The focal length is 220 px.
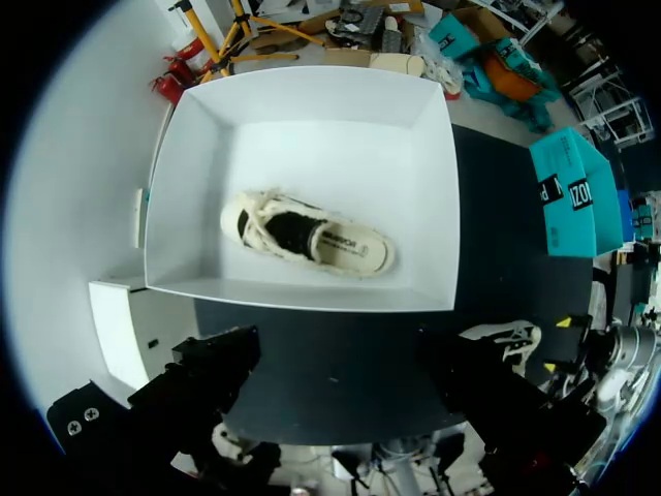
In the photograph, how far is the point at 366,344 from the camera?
34.5cm

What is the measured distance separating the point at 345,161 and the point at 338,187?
0.048 m

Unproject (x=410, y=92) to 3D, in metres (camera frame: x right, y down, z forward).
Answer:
(0.103, -0.227, 0.232)

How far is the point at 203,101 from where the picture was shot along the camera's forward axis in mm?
244

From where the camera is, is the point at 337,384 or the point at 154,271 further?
the point at 337,384

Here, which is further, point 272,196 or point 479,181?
point 479,181

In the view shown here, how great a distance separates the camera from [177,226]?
26.5 centimetres

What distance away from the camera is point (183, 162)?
25.5cm

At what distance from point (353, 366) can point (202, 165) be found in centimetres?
44.2

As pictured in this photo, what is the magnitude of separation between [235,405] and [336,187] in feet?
1.575

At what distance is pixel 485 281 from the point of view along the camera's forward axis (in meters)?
0.348

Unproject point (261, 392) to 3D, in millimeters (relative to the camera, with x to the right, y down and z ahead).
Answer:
(-146, 268, 345)

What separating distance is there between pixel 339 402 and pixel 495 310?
1.176ft

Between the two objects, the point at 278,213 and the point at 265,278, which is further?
the point at 265,278

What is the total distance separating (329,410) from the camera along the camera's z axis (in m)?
0.346

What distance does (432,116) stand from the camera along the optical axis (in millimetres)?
242

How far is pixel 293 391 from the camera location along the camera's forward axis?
345mm
